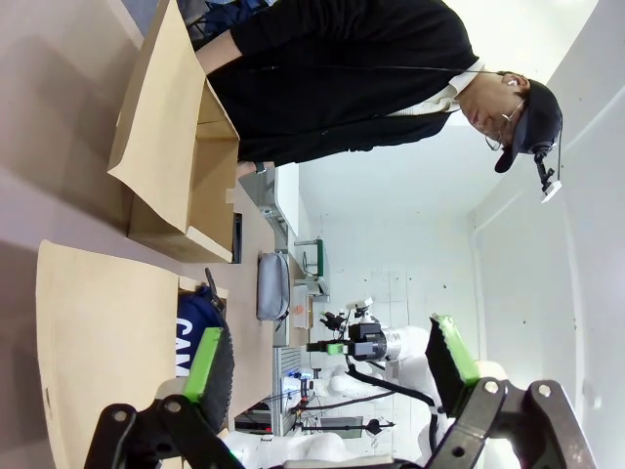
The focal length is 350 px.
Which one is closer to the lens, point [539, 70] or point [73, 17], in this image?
point [73, 17]
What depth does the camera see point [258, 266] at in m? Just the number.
1.046
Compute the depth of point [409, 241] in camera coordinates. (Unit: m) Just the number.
4.097
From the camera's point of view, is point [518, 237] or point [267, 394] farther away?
point [518, 237]
